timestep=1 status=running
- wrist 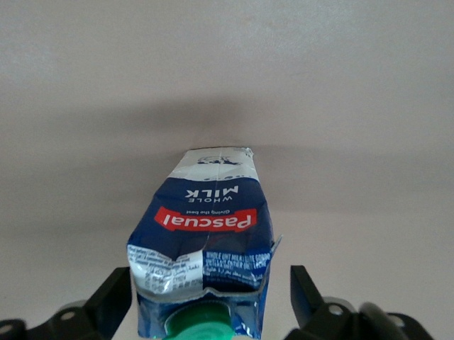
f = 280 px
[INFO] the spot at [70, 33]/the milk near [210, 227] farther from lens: the spot at [70, 33]
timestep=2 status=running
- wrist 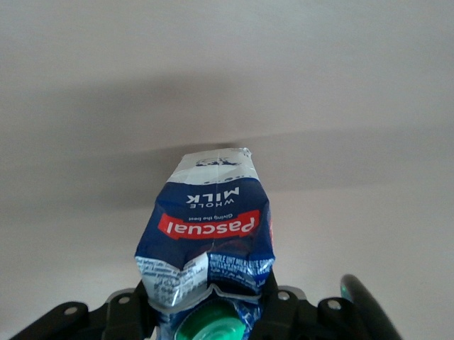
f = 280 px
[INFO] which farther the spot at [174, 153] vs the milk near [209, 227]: the spot at [174, 153]
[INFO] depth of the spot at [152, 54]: 29.4 cm
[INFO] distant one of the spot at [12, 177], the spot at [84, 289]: the spot at [84, 289]
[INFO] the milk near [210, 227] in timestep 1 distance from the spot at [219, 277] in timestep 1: 2.8 cm
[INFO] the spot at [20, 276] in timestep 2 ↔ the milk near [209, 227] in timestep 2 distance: 47.1 cm
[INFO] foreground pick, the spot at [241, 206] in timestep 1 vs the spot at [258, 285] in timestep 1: the spot at [258, 285] in timestep 1
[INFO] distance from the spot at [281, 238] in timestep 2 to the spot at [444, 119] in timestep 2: 25.7 cm
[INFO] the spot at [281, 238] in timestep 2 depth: 40.8 cm
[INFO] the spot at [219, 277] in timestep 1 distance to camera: 12.0 cm
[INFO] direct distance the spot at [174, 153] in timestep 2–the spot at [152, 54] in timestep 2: 11.8 cm
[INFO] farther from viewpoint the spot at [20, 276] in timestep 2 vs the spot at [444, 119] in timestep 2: the spot at [20, 276] in timestep 2
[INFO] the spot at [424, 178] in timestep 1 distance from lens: 30.9 cm
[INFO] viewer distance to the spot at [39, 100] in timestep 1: 29.2 cm
